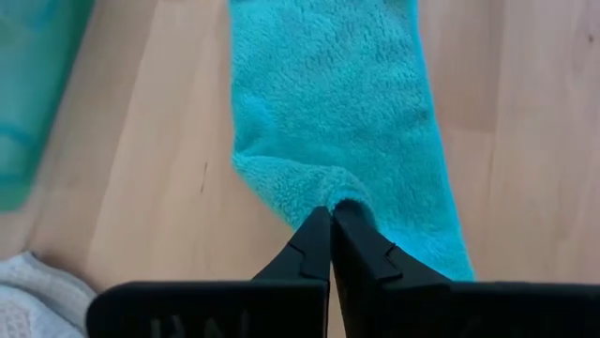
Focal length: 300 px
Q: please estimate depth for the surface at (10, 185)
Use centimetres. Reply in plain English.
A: Roughly 21.9cm.
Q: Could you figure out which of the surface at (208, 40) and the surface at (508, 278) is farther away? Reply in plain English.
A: The surface at (208, 40).
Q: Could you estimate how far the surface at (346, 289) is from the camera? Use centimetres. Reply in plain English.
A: The surface at (346, 289) sits about 8.2cm away.
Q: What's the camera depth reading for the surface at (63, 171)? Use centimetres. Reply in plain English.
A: Looks like 23.6cm.
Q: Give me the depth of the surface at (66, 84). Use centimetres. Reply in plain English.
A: Approximately 24.7cm.
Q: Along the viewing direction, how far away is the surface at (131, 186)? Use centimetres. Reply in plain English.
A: Close to 23.2cm.
